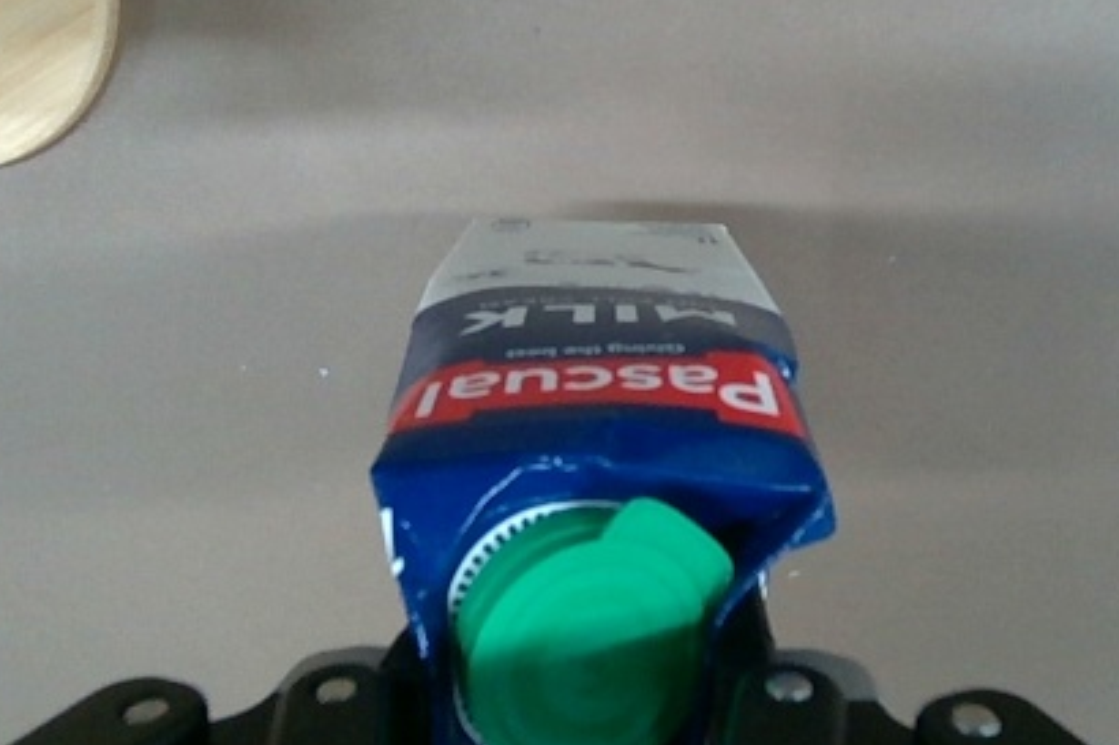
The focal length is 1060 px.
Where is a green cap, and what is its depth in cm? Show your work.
Location: (582, 618)
Endpoints: (459, 604), (696, 678)
Size in pixels = sqrt((696 - 459)^2 + (678 - 604)^2) = 248 px
Real size ≈ 2.9 cm
Distance from the camera = focal length * real size / size in pixels = 1060 * 2.9 / 248 = 12.4 cm
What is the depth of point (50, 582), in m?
0.41
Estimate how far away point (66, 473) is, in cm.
40.2
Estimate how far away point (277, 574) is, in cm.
41.1
